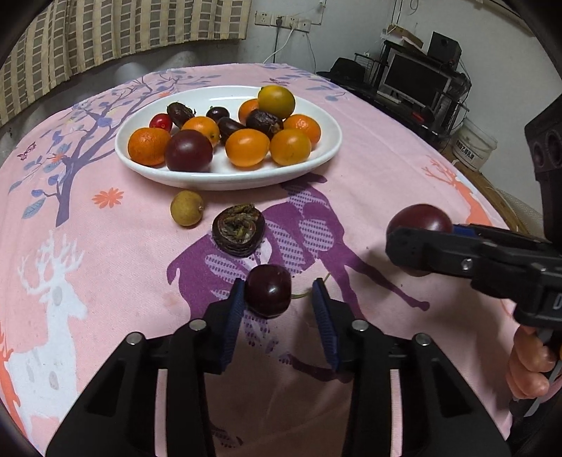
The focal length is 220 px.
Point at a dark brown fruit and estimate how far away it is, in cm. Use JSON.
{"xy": [268, 283], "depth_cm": 11.0}
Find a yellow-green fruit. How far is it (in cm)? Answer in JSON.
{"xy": [186, 208], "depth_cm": 13.6}
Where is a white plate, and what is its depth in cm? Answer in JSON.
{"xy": [223, 176], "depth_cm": 13.6}
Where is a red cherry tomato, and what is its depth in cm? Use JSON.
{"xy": [161, 121], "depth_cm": 19.5}
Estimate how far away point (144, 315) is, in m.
0.106
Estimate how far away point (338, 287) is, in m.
0.137
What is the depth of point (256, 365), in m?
0.101
